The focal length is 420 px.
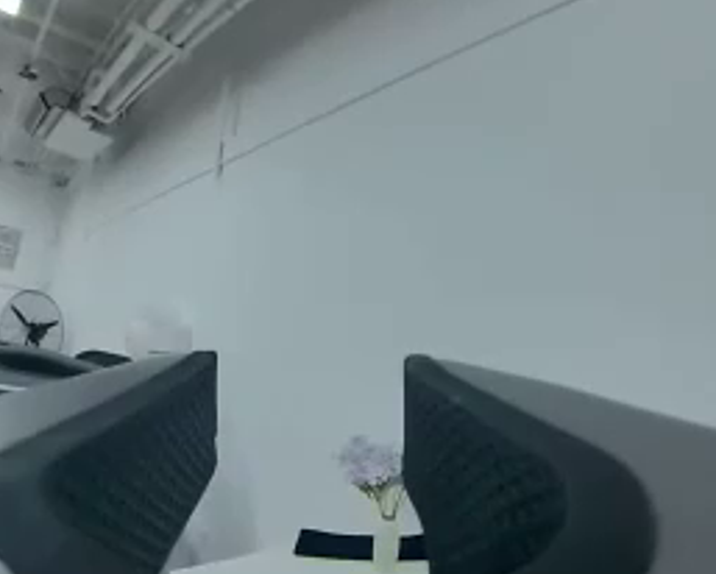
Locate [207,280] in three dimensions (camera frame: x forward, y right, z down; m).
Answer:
(1.921, -0.698, -0.013)

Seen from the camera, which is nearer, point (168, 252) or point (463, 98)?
point (463, 98)

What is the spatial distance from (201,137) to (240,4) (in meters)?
0.900

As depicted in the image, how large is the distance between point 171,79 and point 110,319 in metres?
1.855

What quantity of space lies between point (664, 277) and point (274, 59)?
1.791 metres

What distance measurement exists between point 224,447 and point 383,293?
3.173 feet

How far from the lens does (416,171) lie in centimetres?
121.3

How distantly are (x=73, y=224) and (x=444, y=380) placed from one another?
510.6cm

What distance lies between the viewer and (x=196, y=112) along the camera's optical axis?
89.96 inches

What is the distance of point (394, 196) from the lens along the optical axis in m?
1.262

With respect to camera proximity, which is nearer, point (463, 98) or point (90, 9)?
point (463, 98)

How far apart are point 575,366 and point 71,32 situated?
11.564 feet

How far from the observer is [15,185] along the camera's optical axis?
13.564ft

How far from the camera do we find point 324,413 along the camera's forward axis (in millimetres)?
1354

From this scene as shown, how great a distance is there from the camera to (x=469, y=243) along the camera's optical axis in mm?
1089

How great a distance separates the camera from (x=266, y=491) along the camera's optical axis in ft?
4.881

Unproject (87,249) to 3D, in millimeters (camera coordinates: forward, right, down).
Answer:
(3475, -2492, -235)

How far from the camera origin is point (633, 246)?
2.724ft

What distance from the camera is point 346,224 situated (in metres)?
1.375

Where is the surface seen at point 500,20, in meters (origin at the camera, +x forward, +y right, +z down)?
(1.038, 0.439, -0.741)

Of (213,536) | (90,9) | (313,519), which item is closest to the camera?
(313,519)

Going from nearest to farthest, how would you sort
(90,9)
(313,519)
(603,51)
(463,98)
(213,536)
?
(603,51)
(463,98)
(313,519)
(213,536)
(90,9)

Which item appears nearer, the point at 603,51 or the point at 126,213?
the point at 603,51
